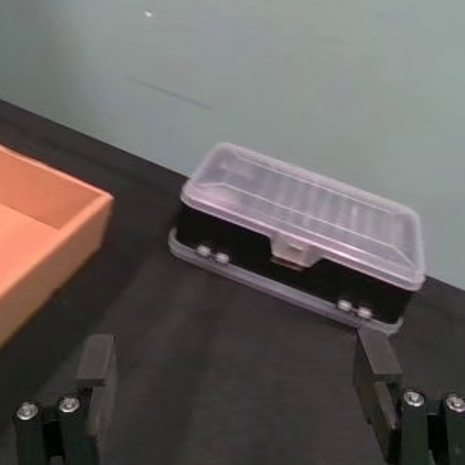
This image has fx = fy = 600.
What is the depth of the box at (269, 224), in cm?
36.0
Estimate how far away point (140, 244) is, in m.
0.389
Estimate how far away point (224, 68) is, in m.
0.722
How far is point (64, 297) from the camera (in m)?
0.329
